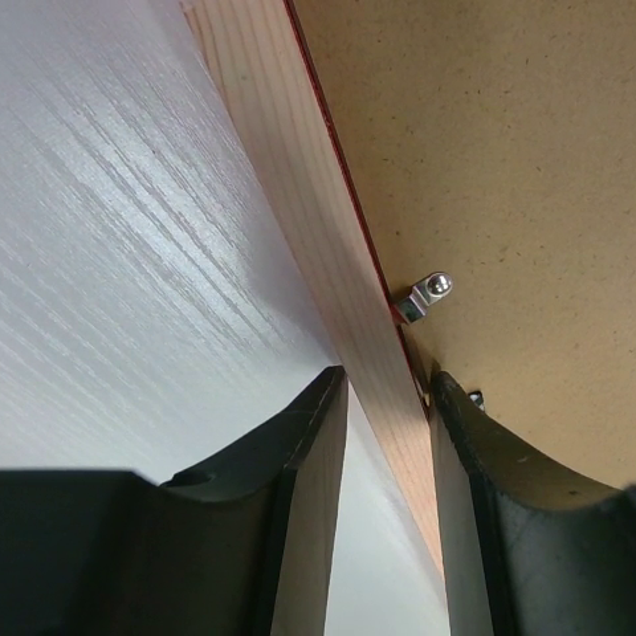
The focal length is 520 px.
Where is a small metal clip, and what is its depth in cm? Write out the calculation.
Pixel: (411, 305)
Edge pixels: (395, 317), (450, 278)
Apparent size = √((450 - 395)² + (317 - 278)²) = 67 px
True size ≈ 1.7 cm
Depth = focal length · true size / apparent size = 520 · 1.7 / 67 = 13.2 cm
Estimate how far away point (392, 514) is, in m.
0.193
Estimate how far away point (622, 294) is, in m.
0.143
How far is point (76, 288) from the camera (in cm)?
12.2
